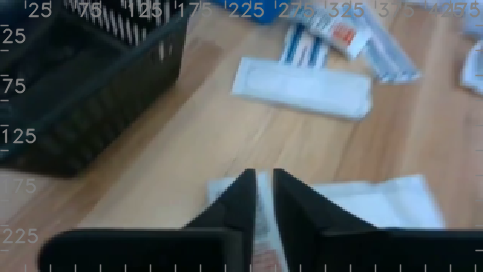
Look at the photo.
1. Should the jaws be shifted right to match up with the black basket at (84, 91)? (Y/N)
N
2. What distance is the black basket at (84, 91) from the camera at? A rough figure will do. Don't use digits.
nine centimetres
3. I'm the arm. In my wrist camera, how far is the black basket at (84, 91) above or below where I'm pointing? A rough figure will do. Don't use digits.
up by four centimetres
